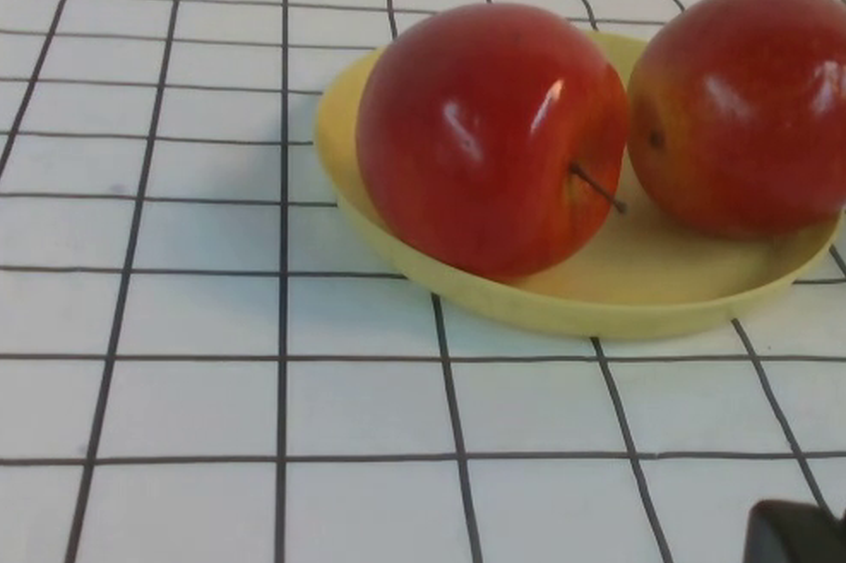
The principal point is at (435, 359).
In millimetres, what is the displacement from the camera's optical center to the apple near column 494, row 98? Use the axes x right, y down, z forward. 16, -73, 287
